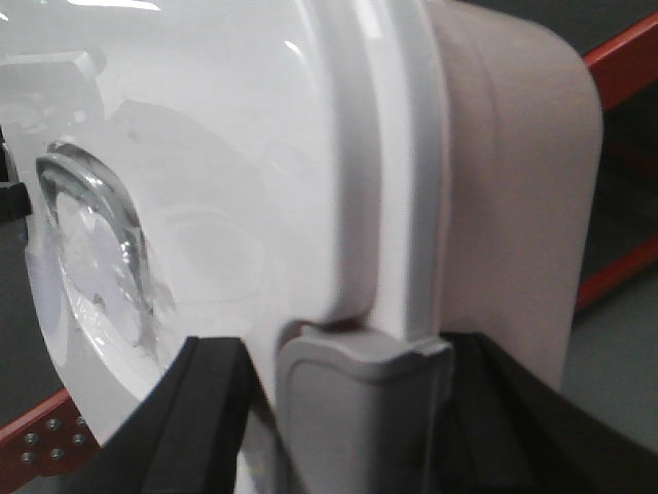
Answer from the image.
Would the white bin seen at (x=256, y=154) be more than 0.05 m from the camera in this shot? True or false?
True

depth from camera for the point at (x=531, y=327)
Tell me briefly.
It's roughly 0.115 m from the lens.

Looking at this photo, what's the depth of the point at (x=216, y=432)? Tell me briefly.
Depth: 0.078 m.

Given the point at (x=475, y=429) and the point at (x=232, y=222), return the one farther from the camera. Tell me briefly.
Probably the point at (x=232, y=222).

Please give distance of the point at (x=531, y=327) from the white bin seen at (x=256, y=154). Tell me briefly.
My estimate is 0.072 m.

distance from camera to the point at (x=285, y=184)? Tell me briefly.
Somewhere near 0.084 m.

